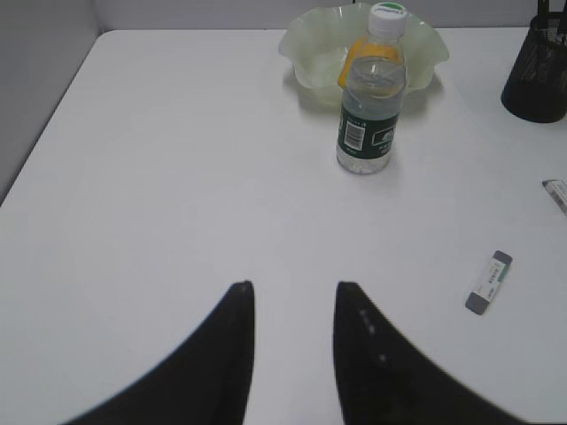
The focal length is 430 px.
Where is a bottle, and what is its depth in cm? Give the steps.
Position in the image: (373, 95)
Endpoints: (346, 85), (404, 91)
Apparent size = √((404 − 346)² + (91 − 85)²) = 58 px
True size ≈ 5.4 cm
Distance = focal length × true size ÷ apparent size = 430 × 5.4 ÷ 58 = 40.0 cm
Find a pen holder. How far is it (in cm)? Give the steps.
Position in the image: (534, 95)
Endpoints: (533, 19), (533, 121)
Apparent size = 121 − 19 = 102 px
True size ≈ 11.6 cm
Distance = focal length × true size ÷ apparent size = 430 × 11.6 ÷ 102 = 48.9 cm
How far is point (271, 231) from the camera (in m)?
0.426
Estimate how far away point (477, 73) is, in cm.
59.4
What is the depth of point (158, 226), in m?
0.431
